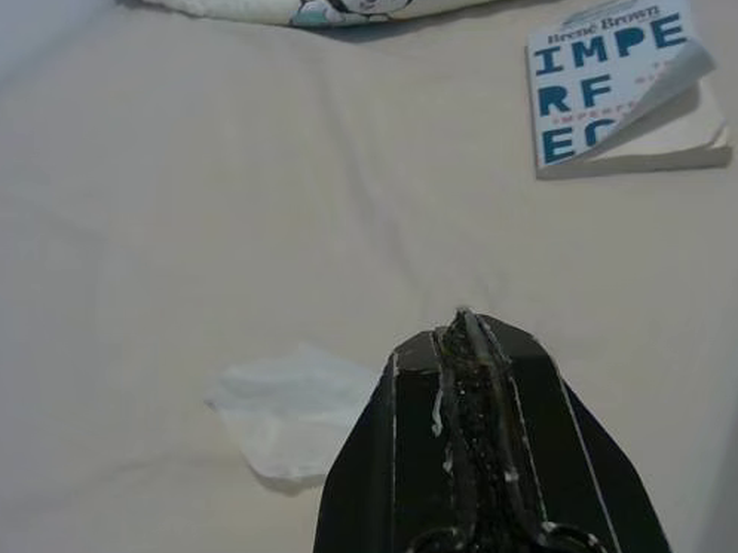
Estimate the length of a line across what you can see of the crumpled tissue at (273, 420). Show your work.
Physical size ≈ 8.6 cm
Edge pixels: (248, 466), (315, 348)
Size in pixels = √((315 - 248)² + (466 - 348)²) = 136 px
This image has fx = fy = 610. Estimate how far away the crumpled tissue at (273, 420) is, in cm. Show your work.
Depth = focal length · physical size / size in pixels = 610 · 8.6 / 136 = 38.6 cm
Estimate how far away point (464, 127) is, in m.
0.539
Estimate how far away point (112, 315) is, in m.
0.465
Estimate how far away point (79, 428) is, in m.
0.398
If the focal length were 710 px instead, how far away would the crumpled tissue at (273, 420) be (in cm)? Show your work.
Depth = focal length · physical size / size in pixels = 710 · 8.6 / 136 = 44.9 cm
